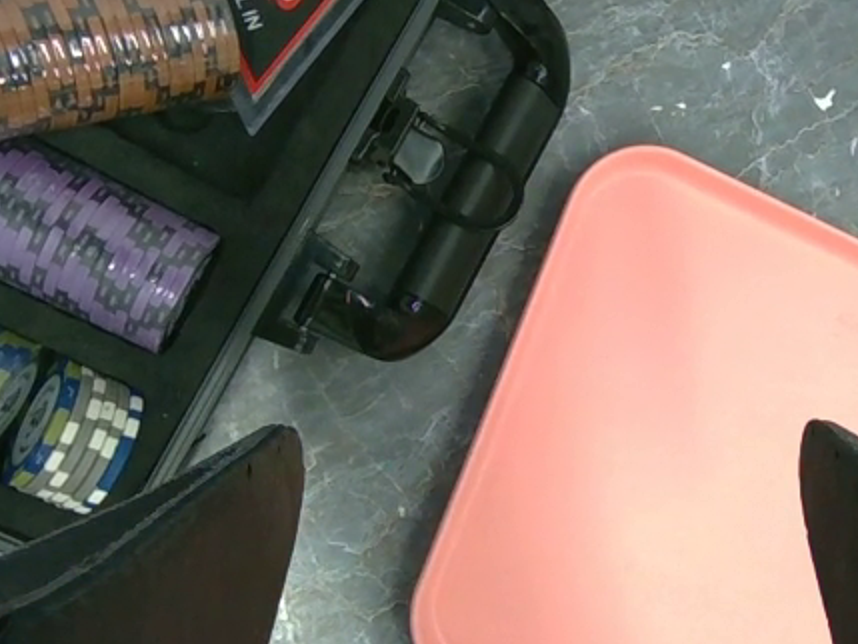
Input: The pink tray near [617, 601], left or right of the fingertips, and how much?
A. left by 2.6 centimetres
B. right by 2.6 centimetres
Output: B
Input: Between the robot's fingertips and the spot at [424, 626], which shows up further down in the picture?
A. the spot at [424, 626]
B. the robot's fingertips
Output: A
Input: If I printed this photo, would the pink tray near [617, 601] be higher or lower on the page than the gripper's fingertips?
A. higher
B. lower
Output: B
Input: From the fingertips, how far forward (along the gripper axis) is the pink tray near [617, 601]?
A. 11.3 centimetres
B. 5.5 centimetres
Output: B
